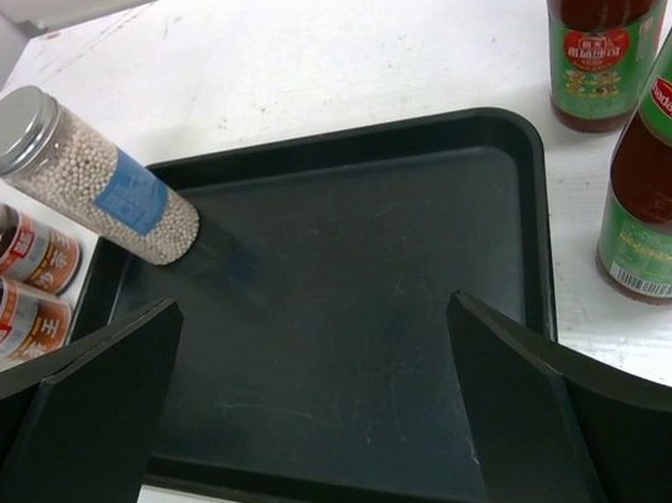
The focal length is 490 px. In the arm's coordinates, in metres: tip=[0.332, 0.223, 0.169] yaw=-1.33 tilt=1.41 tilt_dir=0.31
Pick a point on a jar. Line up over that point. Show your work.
Jar: at (31, 142)
Going straight down, the gripper lands at: (432, 403)
Offset right in the image ≈ -0.175 m
Offset up in the image ≈ 0.130 m
Image right, in the arm's axes = (cos(yaw), sin(yaw)) = (cos(-1.33), sin(-1.33)) = (0.238, -0.971)
Image up, in the arm's axes = (-sin(yaw), cos(yaw)) = (0.971, 0.238)
Move = offset right × image right + offset up × image up = -0.175 × (0.238, -0.971) + 0.130 × (0.971, 0.238) = (0.085, 0.201) m
Goal = tip + move = (0.332, 0.223) + (0.085, 0.201) = (0.417, 0.424) m
Length of the move = √(0.085² + 0.201²) = 0.218 m
Already lined up (within 0.02 m)? 0.218 ≥ 0.02, so no
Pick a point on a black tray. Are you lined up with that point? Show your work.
Black tray: at (314, 401)
Going straight down, the gripper lands at: (432, 403)
Offset right in the image ≈ -0.070 m
Offset up in the image ≈ 0.008 m
Image right, in the arm's axes = (cos(yaw), sin(yaw)) = (cos(-1.33), sin(-1.33)) = (0.238, -0.971)
Image up, in the arm's axes = (-sin(yaw), cos(yaw)) = (0.971, 0.238)
Move = offset right × image right + offset up × image up = -0.070 × (0.238, -0.971) + 0.008 × (0.971, 0.238) = (-0.009, 0.070) m
Goal = tip + move = (0.332, 0.223) + (-0.009, 0.070) = (0.323, 0.293) m
Length of the move = √((-0.009)² + 0.070²) = 0.071 m
Lined up (within 0.02 m)? 0.071 ≥ 0.02, so no
